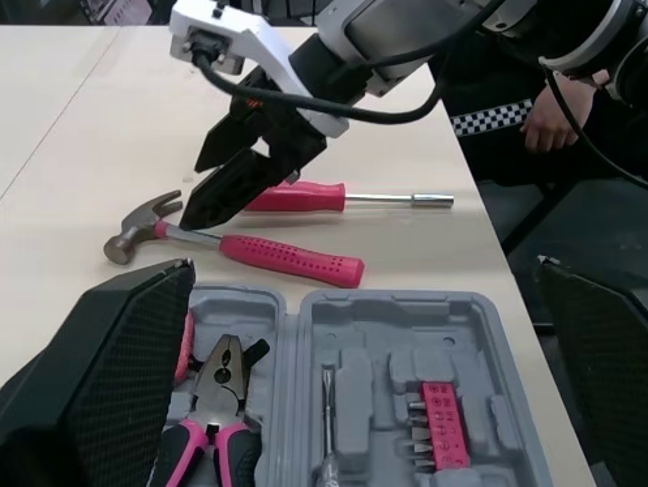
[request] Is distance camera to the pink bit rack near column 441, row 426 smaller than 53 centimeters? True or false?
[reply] true
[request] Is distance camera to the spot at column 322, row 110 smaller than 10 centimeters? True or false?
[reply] false
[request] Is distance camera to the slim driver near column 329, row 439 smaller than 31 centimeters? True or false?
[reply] true
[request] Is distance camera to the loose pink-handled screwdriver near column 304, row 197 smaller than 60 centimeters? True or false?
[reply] true
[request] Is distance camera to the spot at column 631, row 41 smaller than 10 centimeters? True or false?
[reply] false
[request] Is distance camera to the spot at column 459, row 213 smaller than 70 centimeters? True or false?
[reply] true
